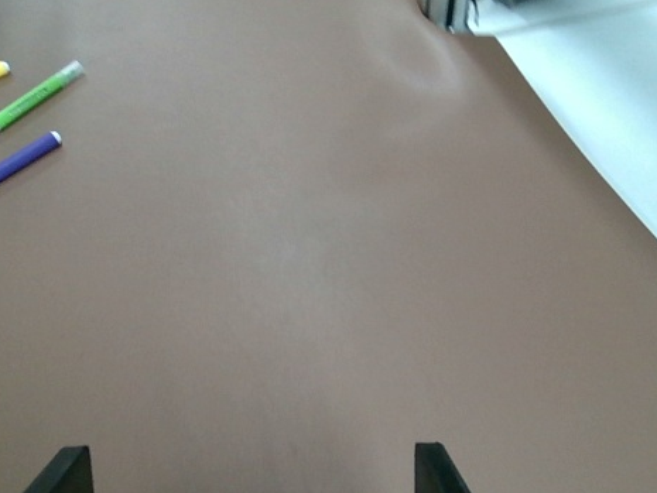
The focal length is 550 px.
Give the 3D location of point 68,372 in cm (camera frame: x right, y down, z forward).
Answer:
(-19.4, 9.4, 39.4)

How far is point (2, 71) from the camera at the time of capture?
0.652 metres

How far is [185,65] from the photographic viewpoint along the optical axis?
2.105ft

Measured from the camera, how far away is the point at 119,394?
14.99 inches

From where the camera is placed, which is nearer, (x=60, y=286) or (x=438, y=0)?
(x=60, y=286)

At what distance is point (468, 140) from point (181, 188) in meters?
0.275

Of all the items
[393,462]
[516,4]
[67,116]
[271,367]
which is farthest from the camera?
[516,4]

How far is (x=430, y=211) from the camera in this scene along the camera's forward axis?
0.474 m

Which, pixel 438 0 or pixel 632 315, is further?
pixel 438 0

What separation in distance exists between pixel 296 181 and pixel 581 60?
0.347m

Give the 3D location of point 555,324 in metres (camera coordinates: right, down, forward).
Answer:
(0.161, 0.055, 0.399)

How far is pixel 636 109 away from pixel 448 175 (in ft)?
0.679

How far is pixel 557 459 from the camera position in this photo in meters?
0.340

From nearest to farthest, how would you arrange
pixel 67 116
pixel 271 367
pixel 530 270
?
pixel 271 367 < pixel 530 270 < pixel 67 116

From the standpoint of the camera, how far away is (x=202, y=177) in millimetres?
519

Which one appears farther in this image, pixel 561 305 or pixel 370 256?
pixel 370 256

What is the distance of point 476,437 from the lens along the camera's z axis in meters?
0.351

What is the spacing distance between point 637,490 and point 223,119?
470 mm

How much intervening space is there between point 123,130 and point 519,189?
1.314 ft

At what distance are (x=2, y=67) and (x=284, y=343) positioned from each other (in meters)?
0.539

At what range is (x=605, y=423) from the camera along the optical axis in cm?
35.3

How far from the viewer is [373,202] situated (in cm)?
48.5

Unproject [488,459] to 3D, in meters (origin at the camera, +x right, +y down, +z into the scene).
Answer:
(0.098, 0.132, 0.342)
